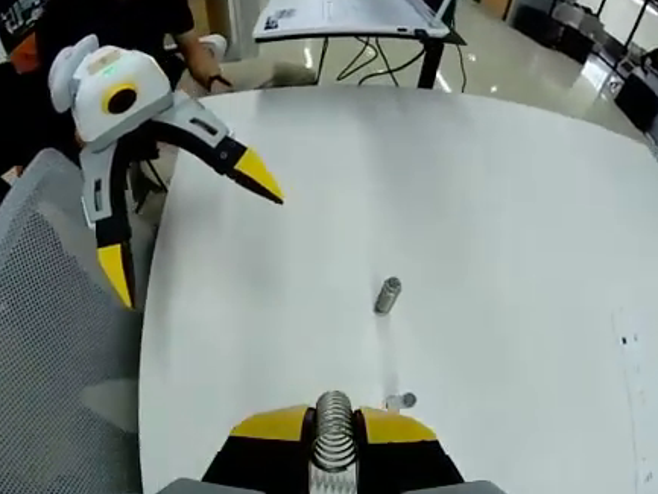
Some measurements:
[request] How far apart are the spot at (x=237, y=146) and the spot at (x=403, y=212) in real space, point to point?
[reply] About 8.2in apart.
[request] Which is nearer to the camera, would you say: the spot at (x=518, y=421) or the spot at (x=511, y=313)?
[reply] Closer: the spot at (x=518, y=421)
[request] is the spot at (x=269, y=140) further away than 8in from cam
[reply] Yep
